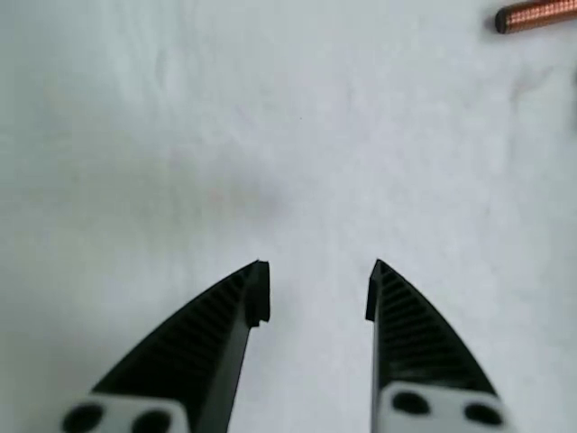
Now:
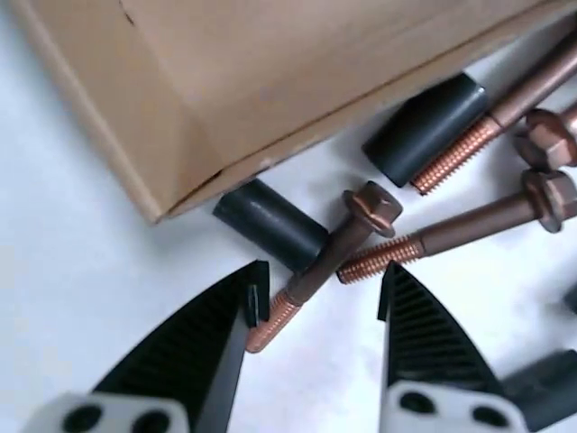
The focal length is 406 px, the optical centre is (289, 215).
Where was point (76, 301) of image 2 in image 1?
out of view
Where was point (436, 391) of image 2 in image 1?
on the gripper
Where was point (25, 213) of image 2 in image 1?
out of view
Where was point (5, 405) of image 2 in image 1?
[89, 39]
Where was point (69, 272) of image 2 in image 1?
out of view
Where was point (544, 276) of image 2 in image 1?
out of view
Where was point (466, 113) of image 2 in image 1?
out of view
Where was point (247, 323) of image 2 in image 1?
on the gripper
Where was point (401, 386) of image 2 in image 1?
on the gripper
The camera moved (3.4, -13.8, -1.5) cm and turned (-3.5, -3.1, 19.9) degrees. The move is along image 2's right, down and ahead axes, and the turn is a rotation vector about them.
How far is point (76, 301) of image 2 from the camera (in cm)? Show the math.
In image 1: out of view, so can't triangulate
Estimated depth ≈ 17.2 cm
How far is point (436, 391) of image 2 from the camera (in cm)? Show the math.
In image 1: it moves with the camera, so can't triangulate
Estimated depth ≈ 7.8 cm
